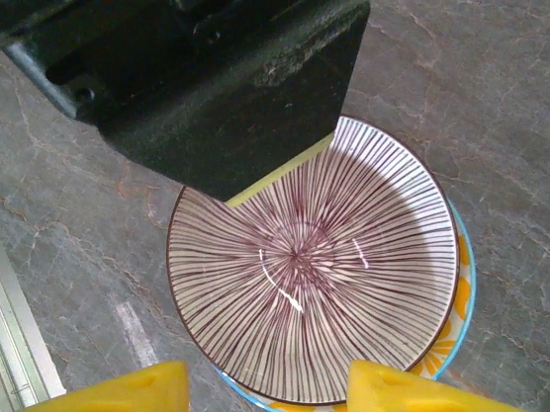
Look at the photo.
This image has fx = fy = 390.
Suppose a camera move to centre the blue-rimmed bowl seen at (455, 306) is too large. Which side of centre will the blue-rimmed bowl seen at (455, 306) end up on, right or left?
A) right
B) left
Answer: B) left
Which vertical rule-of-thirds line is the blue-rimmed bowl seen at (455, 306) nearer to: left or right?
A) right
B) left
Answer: A) right
